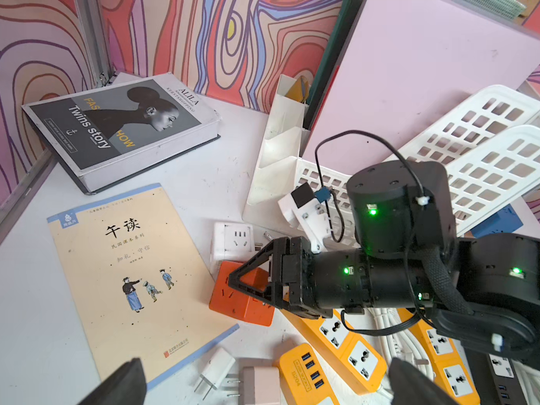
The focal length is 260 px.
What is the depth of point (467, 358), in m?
0.419
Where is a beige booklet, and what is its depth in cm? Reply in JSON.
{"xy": [132, 279], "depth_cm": 35.0}
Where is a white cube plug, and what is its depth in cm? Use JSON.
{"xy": [234, 242], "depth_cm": 35.7}
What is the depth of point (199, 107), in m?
0.513
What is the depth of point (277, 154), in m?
0.517
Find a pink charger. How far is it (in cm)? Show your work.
Position in the image: (259, 387)
Endpoints: (239, 388), (280, 387)
Span in the image = √((280 - 239)² + (388 - 387)²) = 41 px
Real span ≈ 4.8 cm
Distance from the camera = focal length · real span / span in the image = 260 · 4.8 / 41 = 30.4 cm
